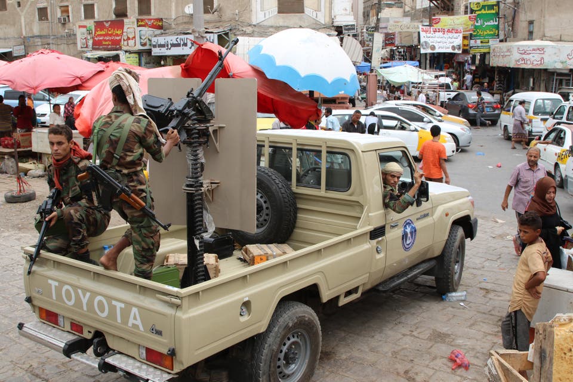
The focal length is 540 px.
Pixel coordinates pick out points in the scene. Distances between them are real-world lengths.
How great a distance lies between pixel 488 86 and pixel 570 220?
25.8 metres

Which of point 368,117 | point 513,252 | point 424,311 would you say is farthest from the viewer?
point 368,117

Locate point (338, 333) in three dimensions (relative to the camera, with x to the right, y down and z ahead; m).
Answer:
(0.54, 1.50, 5.70)

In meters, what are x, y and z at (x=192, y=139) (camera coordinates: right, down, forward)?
(-0.72, -0.39, 4.15)

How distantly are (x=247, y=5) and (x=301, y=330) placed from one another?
21.4 meters

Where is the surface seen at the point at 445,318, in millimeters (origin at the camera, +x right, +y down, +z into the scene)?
(1801, 1443, 6125)

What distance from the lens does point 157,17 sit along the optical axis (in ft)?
86.2

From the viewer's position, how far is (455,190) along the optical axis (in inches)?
272

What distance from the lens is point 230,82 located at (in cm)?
429

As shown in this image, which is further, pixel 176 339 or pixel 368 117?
pixel 368 117

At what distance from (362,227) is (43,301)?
2.79m

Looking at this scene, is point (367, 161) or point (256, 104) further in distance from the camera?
point (367, 161)

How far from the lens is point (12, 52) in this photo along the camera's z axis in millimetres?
31297

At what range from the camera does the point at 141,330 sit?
11.7ft

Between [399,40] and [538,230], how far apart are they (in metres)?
36.5

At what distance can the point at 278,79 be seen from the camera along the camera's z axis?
7.27 m

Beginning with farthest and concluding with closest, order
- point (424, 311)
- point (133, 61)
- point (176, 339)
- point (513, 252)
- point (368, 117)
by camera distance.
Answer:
point (133, 61) → point (368, 117) → point (513, 252) → point (424, 311) → point (176, 339)

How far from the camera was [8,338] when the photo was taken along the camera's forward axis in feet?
17.7

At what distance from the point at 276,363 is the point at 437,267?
124 inches

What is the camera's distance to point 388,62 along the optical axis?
3725 centimetres

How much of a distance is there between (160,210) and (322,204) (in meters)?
1.62

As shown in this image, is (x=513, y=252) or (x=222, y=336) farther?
(x=513, y=252)

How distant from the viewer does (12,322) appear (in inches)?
225
